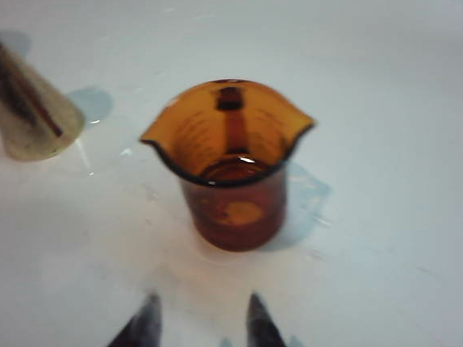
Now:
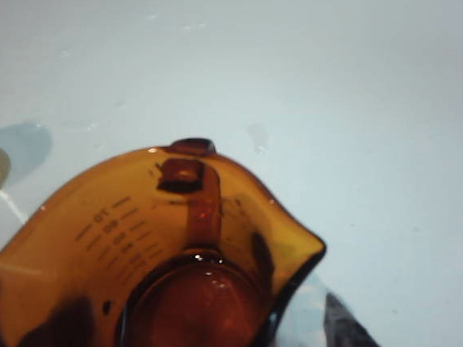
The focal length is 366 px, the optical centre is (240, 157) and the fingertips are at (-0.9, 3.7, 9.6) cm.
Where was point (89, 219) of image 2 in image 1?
[183, 120]
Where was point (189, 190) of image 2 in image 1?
[232, 108]
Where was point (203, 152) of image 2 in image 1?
[240, 83]
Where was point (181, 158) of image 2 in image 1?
[227, 87]
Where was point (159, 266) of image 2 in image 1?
[212, 164]
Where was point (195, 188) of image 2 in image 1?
[236, 106]
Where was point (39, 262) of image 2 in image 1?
[165, 139]
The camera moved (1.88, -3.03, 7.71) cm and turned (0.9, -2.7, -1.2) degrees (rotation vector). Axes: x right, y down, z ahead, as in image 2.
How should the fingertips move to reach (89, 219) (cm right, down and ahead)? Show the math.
Match in image 1: (183, 120)
Lens distortion: small
Corrected for the turn = (183, 120) rotated by (-0.9, 2.7, 1.2) degrees = (201, 125)
Parallax in x = 201 - 89 = 112 px
Pixels from centre = 201 - 240 = -39 px
Depth = (focal length * move right - pixels from centre * move ahead) / parallax = (366 * 1.88 - (-39) * 7.71) / 112 = (688.08 - (-300.69)) / 112 = 988.77 / 112 = 8.8 cm
Right of the camera = (x - centre x) * depth / focal length = (89 - 240) * 8.8 / 366 = -3.6 cm
Down from the camera = (y - centre y) * depth / focal length = (219 - 157) * 8.8 / 366 = 1.5 cm
From the fingertips = (right, down, depth) - fingertips = (-3.6, 1.5, 8.8) - (-0.9, 3.7, 9.6) = (-2.7, -2.2, -0.8) cm
Would the fingertips close on that exact spot? no
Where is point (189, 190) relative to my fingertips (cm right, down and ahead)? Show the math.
Match in image 1: (232, 108)
Lens distortion: small
Corrected for the turn = (232, 108) rotated by (-0.9, 2.7, 1.2) degrees = (250, 114)
Parallax in y = 114 - 190 = -76 px
Pixels from centre = 114 - 157 = -43 px
Depth = (focal length * move down - pixels from centre * move ahead) / parallax = (366 * (-3.03) - (-43) * 7.71) / (-76) = (-1108.98 - (-331.53)) / (-76) = -777.45 / (-76) = 10.2 cm
Right of the camera = (x - centre x) * depth / focal length = (189 - 240) * 10.2 / 366 = -1.4 cm
Down from the camera = (y - centre y) * depth / focal length = (190 - 157) * 10.2 / 366 = 0.9 cm
From the fingertips = (right, down, depth) - fingertips = (-1.4, 0.9, 10.2) - (-0.9, 3.7, 9.6) = (-0.5, -2.8, 0.6) cm
Would the fingertips close on that exact spot? no
